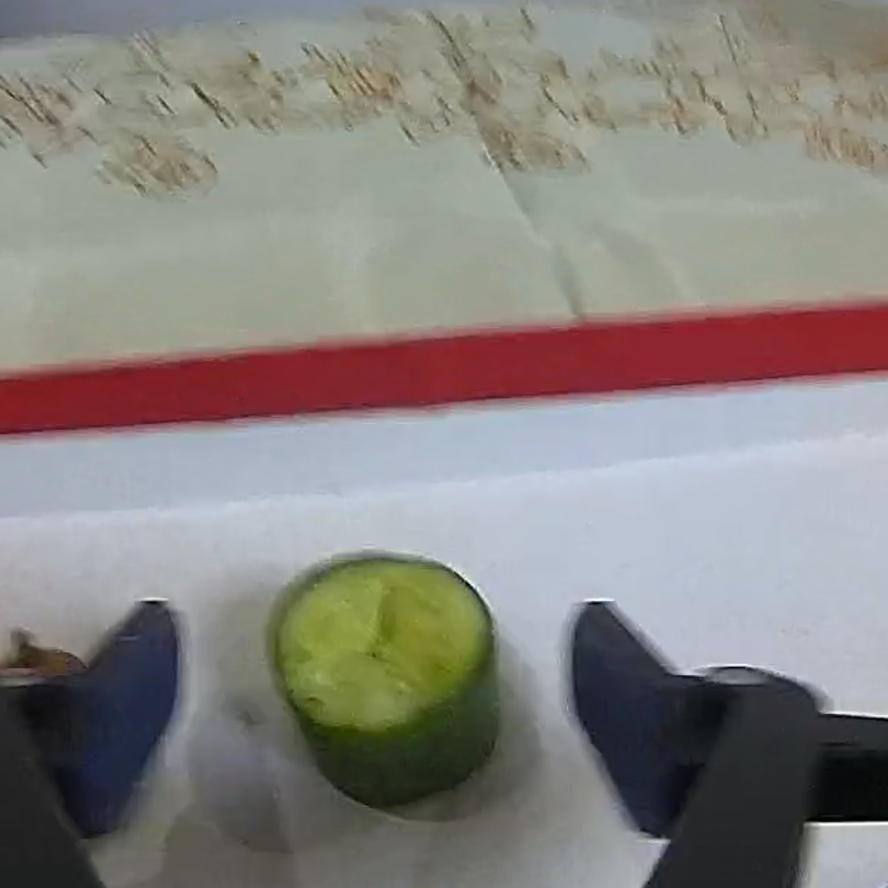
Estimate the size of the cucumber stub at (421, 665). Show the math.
Real size ≈ 3.1 cm
Opposite edges: (290, 709), (495, 641)
Size in pixels = √((495 − 290)² + (709 − 641)²) = 216 px
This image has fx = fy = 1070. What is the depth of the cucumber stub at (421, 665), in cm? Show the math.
Depth = focal length × real size ÷ size in pixels = 1070 × 3.1 ÷ 216 = 15.4 cm
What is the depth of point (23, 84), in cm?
38.4
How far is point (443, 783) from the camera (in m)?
0.165
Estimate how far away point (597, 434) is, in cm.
22.4
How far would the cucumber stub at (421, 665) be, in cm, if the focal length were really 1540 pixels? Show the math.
Depth = focal length × real size ÷ size in pixels = 1540 × 3.1 ÷ 216 = 22.1 cm
